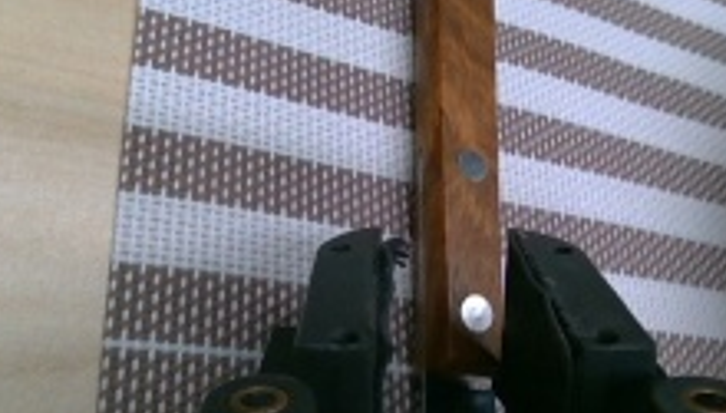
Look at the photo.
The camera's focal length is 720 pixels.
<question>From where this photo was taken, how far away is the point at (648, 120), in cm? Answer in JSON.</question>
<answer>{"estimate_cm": 16.7}</answer>
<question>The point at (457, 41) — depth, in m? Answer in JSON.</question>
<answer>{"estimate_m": 0.130}</answer>
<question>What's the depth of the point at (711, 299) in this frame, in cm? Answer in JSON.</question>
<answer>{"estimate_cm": 15.0}</answer>
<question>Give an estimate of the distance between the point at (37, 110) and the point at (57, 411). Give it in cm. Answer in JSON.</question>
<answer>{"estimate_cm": 4.5}</answer>
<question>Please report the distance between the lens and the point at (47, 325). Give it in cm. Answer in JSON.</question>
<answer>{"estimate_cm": 9.6}</answer>
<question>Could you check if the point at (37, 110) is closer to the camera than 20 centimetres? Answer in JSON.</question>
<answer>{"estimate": true}</answer>
